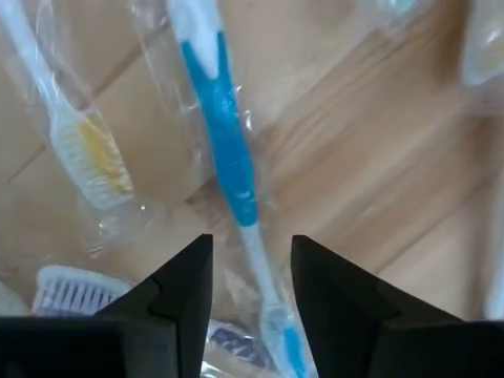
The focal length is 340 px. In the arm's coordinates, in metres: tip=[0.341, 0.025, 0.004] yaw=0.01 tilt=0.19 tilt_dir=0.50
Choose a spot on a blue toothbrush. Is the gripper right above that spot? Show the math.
Blue toothbrush: at (228, 167)
Spot straight below the gripper: (245, 232)
Gap right in the picture: about -0.007 m
Gap up in the picture: about 0.024 m
Picture right, in the arm's axes = (cos(yaw), sin(yaw)) = (cos(0.01), sin(0.01)) = (1.000, 0.010)
Picture up, in the arm's axes = (-sin(yaw), cos(yaw)) = (-0.010, 1.000)
Move = gap right * picture right + gap up * picture up = -0.007 * (1.000, 0.010) + 0.024 * (-0.010, 1.000) = (-0.007, 0.024) m
Target = tip + move = (0.341, 0.025) + (-0.007, 0.024) = (0.334, 0.049) m
Distance to move = sqrt((-0.007)^2 + 0.024^2) = 0.025 m
Lined up (within 0.02 m)? 0.025 >= 0.02, so no
